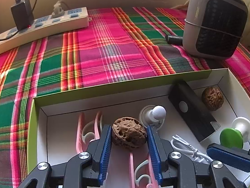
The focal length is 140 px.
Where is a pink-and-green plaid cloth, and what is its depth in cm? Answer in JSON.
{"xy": [95, 52], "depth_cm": 20.8}
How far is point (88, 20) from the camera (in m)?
0.259
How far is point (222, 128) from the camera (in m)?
0.140
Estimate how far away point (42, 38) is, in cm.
23.8
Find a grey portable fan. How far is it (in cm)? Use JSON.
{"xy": [215, 22], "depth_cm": 16.3}
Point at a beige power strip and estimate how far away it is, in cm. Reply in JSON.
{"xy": [43, 29], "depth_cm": 22.8}
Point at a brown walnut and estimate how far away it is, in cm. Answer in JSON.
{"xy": [129, 134], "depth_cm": 10.4}
